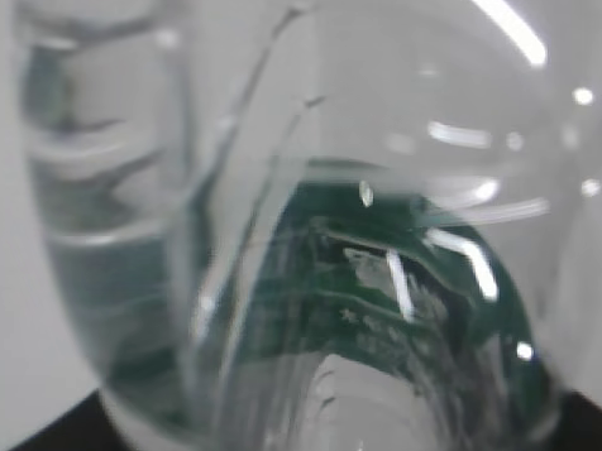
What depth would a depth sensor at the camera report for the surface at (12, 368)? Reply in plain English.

From the viewpoint of this photo, the surface at (12, 368) is 13 inches away.

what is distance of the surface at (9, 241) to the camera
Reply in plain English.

The distance between the lens and the surface at (9, 241) is 12 inches.

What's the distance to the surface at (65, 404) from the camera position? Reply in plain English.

Relative to the camera, the surface at (65, 404) sits at a depth of 15 inches.

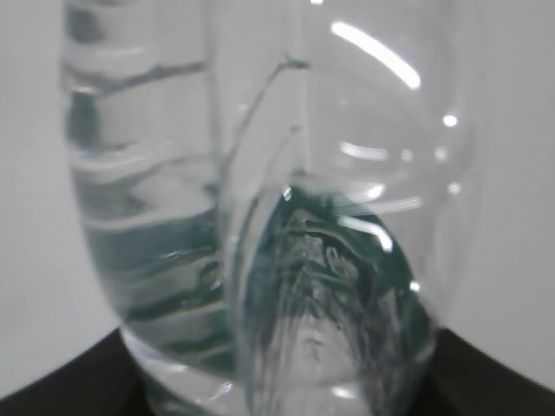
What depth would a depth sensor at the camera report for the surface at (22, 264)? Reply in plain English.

From the viewpoint of this photo, the surface at (22, 264) is 10 inches away.

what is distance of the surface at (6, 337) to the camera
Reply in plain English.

The distance between the lens and the surface at (6, 337) is 9 inches.

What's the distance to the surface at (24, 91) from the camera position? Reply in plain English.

Relative to the camera, the surface at (24, 91) sits at a depth of 10 inches.

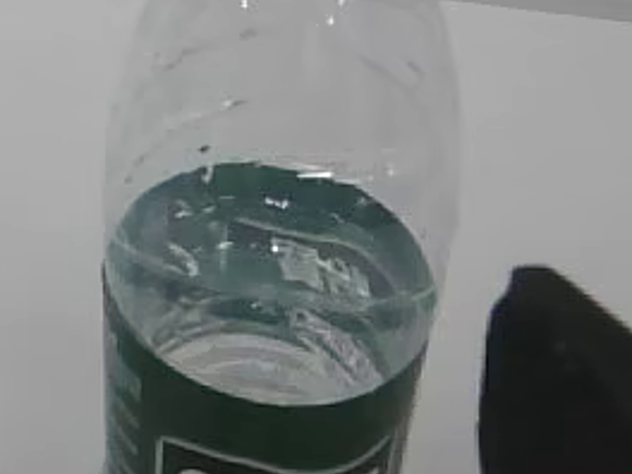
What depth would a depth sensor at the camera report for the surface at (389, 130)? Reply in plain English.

From the viewpoint of this photo, the surface at (389, 130) is 15 inches away.

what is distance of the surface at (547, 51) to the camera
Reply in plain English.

The distance between the lens and the surface at (547, 51) is 17 inches.

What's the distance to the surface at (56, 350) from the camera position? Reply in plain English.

Relative to the camera, the surface at (56, 350) sits at a depth of 12 inches.

